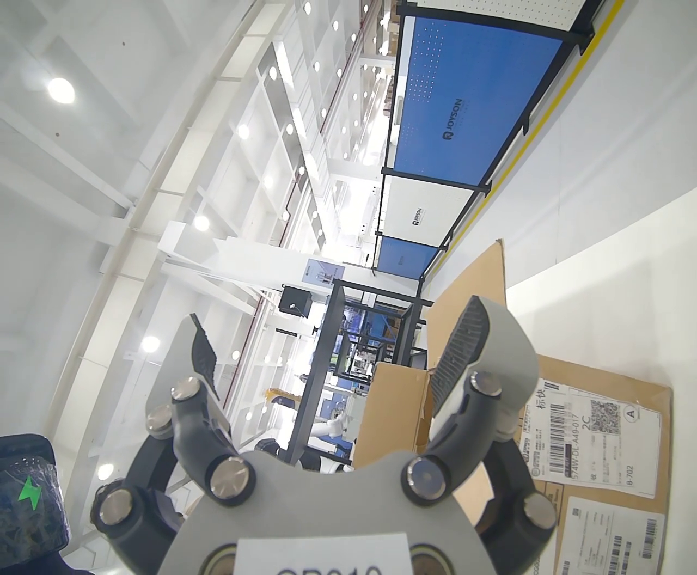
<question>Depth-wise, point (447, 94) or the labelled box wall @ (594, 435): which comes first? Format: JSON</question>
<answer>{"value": "labelled box wall @ (594, 435)"}</answer>
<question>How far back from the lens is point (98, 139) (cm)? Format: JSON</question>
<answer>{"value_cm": 303}</answer>
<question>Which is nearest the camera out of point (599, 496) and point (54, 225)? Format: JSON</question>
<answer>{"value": "point (599, 496)"}</answer>
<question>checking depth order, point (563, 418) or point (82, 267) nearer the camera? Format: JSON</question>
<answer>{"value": "point (563, 418)"}</answer>
